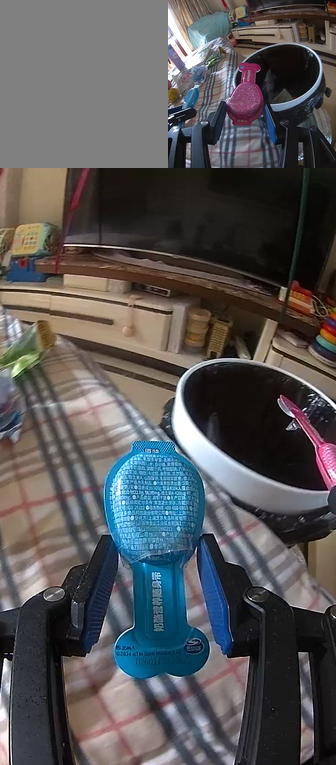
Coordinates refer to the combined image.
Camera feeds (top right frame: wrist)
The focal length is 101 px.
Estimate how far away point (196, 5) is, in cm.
190.9
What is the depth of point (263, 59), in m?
0.29
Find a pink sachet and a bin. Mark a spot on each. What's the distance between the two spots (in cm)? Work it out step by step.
Pink sachet: pixel (246, 101), depth ≈ 11.5 cm
Bin: pixel (315, 88), depth ≈ 12.9 cm
Gap in the image plane ≈ 11.0 cm
Depth gap = 12.9 − 11.5 = 1.4 cm
Total distance = √(gap in the image plane² + depth gap²) = √(11.0² + 1.4²) = 11.1 cm
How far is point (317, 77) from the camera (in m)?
0.17
